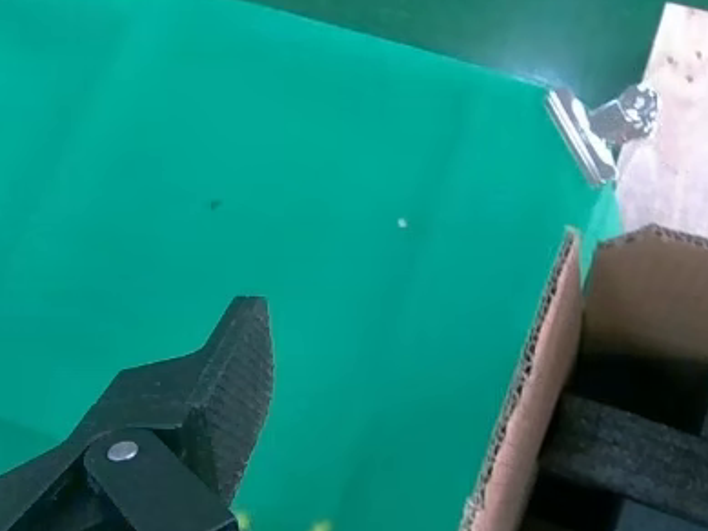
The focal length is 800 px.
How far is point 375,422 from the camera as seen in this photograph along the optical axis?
523mm

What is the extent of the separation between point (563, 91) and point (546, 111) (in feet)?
0.058

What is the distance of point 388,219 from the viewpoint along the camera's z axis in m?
0.551

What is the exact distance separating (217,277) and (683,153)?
0.333m

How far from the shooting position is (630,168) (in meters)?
0.518

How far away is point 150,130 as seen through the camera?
2.039 feet

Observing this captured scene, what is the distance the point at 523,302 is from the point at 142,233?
0.281 meters

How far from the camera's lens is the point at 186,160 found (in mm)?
607

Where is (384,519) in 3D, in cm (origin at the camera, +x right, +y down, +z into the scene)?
(2.1, 16.3, 50.9)

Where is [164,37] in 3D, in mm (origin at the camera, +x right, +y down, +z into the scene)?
(-140, -174, 635)

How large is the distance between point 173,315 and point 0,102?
234 mm

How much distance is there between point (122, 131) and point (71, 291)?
0.408 ft

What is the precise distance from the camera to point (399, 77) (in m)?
0.571

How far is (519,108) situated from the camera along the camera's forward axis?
0.540 meters

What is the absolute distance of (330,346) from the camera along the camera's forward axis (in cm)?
54.4

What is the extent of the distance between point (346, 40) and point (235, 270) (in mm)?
185

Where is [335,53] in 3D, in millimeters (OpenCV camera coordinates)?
(-11, -154, 590)

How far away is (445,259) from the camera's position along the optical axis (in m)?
0.533
